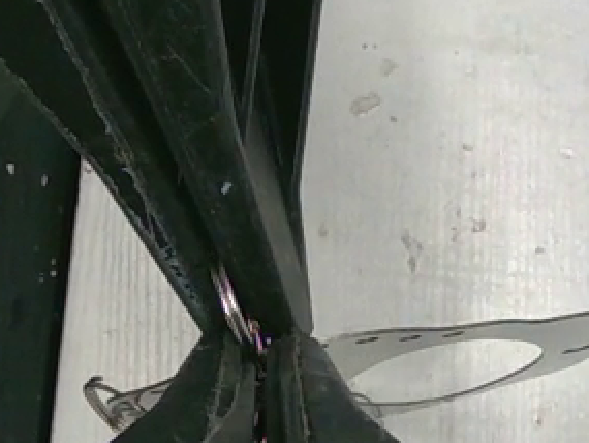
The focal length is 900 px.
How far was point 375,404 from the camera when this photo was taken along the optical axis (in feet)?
1.047

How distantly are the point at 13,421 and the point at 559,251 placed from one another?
20.9 centimetres

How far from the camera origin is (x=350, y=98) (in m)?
0.347

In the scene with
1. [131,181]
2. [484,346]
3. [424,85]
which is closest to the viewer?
[131,181]

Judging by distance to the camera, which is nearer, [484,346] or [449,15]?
[484,346]

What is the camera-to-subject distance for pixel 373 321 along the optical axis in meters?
0.325

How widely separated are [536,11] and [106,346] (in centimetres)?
20.8

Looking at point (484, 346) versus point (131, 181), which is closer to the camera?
point (131, 181)

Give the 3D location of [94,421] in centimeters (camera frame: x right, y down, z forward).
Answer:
(-7.4, 7.3, 32.6)

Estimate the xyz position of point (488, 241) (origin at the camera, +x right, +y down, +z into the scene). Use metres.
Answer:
(0.071, 0.007, 0.330)

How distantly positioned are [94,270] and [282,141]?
7.64 inches

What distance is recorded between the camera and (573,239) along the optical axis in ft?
1.076

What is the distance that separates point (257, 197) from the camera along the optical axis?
13.8 centimetres

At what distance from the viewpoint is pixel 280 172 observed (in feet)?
0.528

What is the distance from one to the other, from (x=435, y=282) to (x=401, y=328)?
21 millimetres

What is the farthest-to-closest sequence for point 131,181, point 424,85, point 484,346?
point 424,85
point 484,346
point 131,181

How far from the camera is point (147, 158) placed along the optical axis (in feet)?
0.443

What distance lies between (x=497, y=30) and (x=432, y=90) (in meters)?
0.035

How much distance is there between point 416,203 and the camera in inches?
13.19

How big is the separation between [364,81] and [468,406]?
12.8cm

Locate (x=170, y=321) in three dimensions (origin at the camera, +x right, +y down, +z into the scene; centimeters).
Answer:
(-4.6, 3.7, 33.2)

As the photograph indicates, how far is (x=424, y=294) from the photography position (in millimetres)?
327
